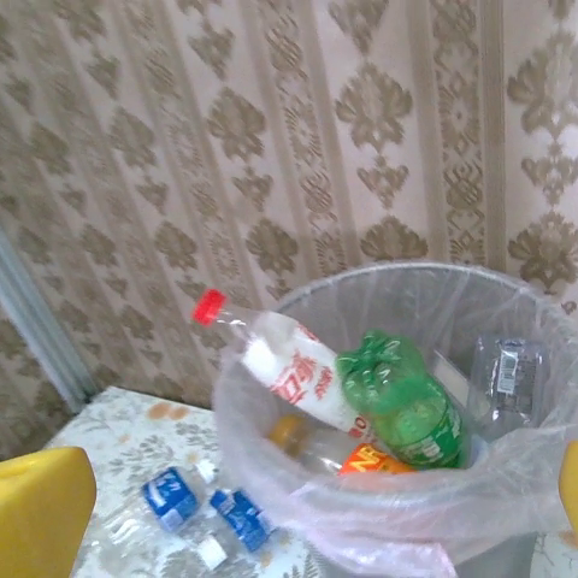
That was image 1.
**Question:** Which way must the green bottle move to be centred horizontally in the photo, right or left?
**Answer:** Left.

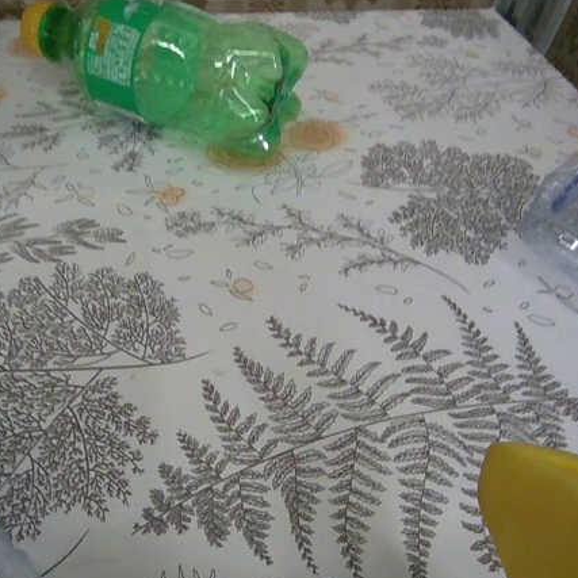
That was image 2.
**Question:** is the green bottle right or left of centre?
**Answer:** Left.

